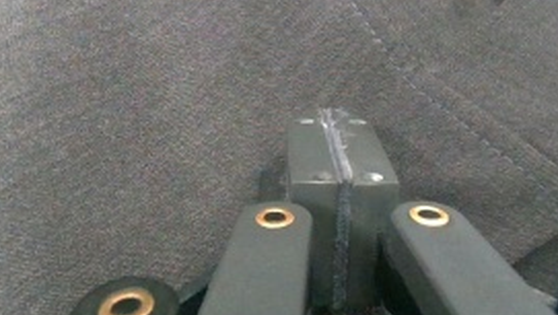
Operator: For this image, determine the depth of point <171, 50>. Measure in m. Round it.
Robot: About 0.16 m
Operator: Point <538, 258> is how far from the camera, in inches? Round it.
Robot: About 4 in
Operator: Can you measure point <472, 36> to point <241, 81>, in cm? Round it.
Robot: About 8 cm
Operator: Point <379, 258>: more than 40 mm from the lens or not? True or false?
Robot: True
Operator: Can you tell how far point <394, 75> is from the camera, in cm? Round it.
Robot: About 15 cm
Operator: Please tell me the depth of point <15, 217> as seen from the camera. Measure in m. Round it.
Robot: About 0.14 m
